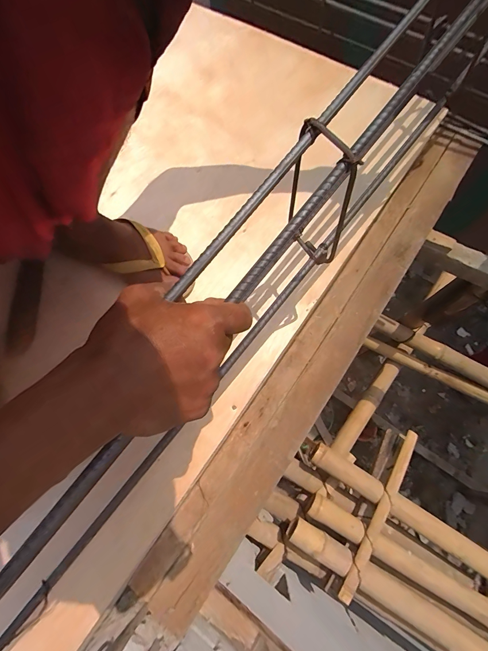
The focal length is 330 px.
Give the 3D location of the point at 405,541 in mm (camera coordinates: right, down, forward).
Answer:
(427, 570, 870)

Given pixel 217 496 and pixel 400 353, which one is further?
pixel 400 353

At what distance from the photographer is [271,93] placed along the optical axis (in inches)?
24.96

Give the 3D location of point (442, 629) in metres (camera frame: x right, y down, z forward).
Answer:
(0.462, 0.706, 0.767)

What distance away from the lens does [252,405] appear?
1.655 ft

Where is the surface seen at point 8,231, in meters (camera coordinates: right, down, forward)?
(-0.243, -0.098, 0.342)

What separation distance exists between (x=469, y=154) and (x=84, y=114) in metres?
0.727

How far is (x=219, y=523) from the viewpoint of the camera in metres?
0.448

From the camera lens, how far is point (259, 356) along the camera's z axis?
463mm

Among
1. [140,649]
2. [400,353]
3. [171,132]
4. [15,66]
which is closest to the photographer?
[15,66]

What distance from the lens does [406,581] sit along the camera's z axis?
819 millimetres

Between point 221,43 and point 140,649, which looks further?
point 221,43

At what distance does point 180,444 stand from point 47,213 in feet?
1.016

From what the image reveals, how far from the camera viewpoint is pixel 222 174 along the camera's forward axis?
1.884ft

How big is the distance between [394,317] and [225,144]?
789 millimetres

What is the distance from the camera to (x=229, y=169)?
22.79 inches

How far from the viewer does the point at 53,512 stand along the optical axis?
21.8cm

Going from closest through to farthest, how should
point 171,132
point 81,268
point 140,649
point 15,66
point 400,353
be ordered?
point 15,66 < point 140,649 < point 81,268 < point 171,132 < point 400,353

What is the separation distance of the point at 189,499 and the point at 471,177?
88.2 cm

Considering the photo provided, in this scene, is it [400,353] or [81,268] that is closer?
[81,268]

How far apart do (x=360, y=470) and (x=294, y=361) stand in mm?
528

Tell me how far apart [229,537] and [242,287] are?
0.365 meters

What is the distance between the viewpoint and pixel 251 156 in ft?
1.918
